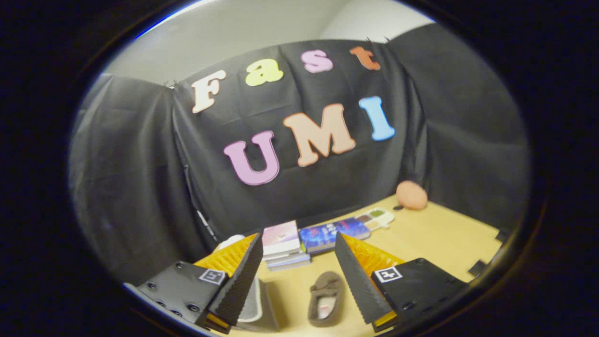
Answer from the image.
What's the camera's distance to pixel (392, 74)?
=> 28.6 in
What's the z-distance of pixel (272, 88) from the camera?
=> 31.6 in
Please compare pixel (421, 129) and pixel (272, 253) and say which is nearer to the camera.
=> Pixel (272, 253)
Pixel (311, 215) is how far from the camera?
=> 35.7 in
Looking at this photo, what's the depth of pixel (315, 289)?
=> 12.4 in
So how far away from us is pixel (305, 116) in this picture?
=> 32.5 in
Calculate the distance from pixel (392, 74) to pixel (311, 215).
=> 46.8 in
